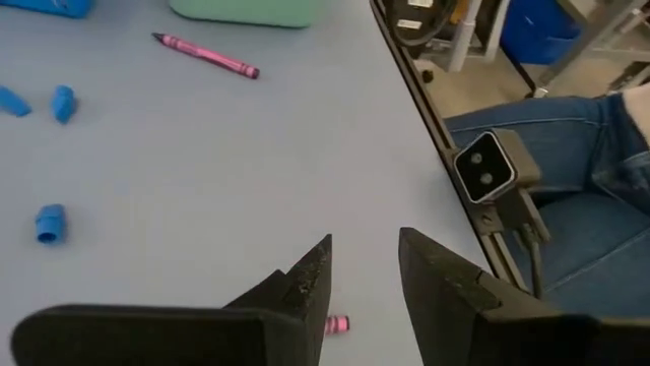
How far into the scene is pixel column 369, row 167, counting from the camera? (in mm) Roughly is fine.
259
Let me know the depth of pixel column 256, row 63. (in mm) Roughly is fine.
287
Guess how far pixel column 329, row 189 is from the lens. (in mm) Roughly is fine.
238
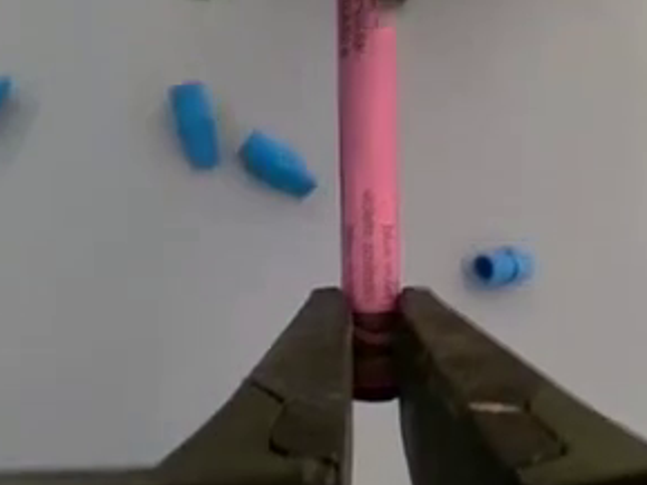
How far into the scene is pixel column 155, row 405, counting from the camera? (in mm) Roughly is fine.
190
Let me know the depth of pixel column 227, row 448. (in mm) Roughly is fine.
63
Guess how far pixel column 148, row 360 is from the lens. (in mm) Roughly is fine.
193
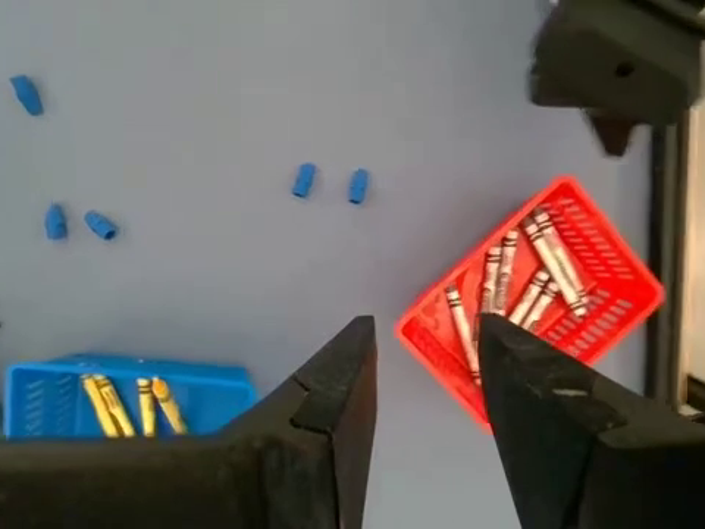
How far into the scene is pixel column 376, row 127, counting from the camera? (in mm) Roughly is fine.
346
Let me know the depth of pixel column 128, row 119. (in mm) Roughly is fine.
341
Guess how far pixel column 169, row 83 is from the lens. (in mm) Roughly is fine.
338
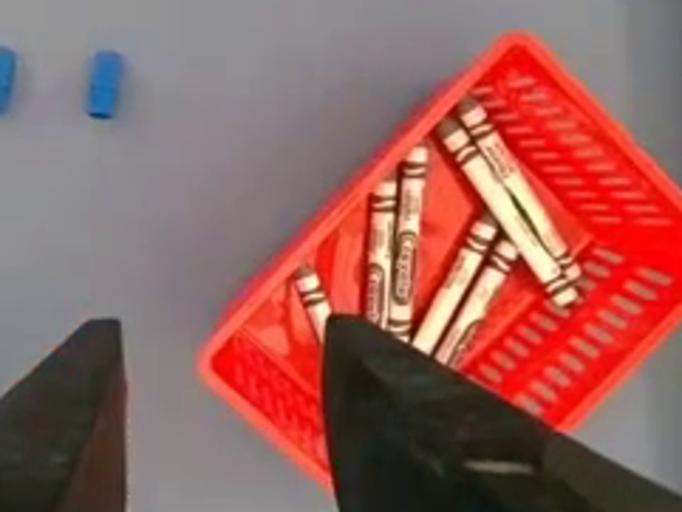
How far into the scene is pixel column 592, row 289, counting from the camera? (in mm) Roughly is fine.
375
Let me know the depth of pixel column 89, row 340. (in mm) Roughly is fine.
95
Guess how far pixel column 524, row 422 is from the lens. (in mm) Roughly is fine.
84
